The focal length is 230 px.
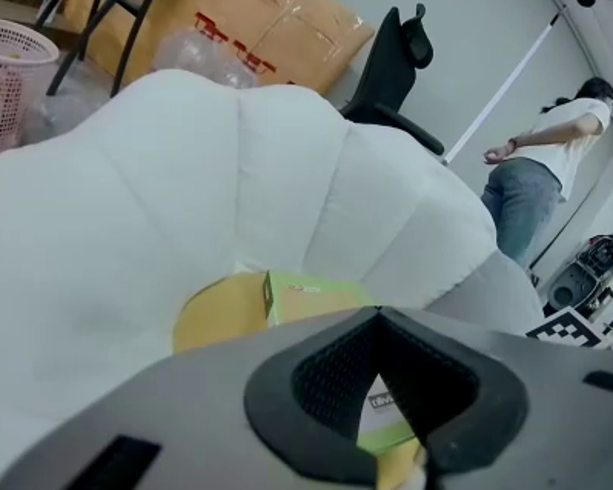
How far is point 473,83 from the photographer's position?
37.28 inches

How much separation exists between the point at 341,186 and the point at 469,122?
132.4cm

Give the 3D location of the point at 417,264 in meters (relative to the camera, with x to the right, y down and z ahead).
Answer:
(0.202, 0.043, 0.404)

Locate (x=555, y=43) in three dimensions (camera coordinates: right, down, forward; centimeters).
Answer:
(171.2, -142.5, 62.9)

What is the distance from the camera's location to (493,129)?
106.8 cm

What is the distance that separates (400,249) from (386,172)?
14.9 centimetres

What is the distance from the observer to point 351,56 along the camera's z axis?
32.67 inches

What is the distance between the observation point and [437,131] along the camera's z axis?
113.1 cm

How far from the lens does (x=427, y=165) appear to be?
1.380 feet

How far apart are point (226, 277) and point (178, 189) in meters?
0.13

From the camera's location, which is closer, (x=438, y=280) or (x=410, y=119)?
(x=438, y=280)

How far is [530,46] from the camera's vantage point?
2.341 feet

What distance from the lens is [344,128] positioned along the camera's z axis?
0.40 metres

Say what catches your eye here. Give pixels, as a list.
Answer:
- cardboard box (215,0)

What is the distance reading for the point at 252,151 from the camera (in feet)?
1.05

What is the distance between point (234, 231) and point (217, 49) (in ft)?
2.72

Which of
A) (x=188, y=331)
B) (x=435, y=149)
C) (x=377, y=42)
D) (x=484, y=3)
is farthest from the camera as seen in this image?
(x=484, y=3)

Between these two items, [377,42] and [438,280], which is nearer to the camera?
[438,280]
